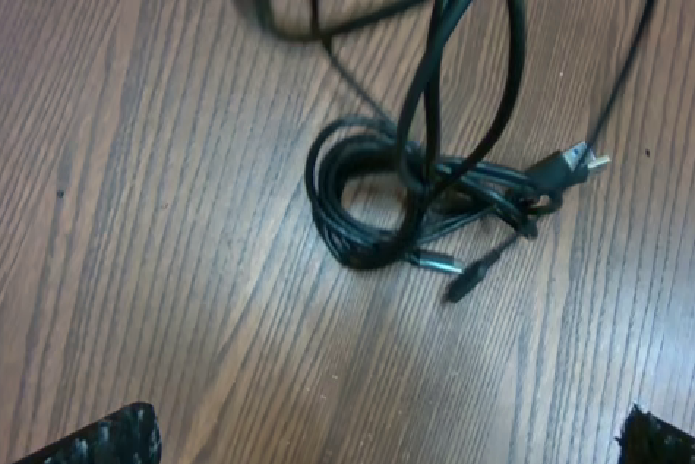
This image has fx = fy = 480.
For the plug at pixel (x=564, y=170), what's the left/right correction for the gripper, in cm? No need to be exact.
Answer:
right 10
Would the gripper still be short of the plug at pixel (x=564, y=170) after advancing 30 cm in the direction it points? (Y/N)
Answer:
N
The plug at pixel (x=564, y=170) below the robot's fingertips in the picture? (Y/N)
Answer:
N
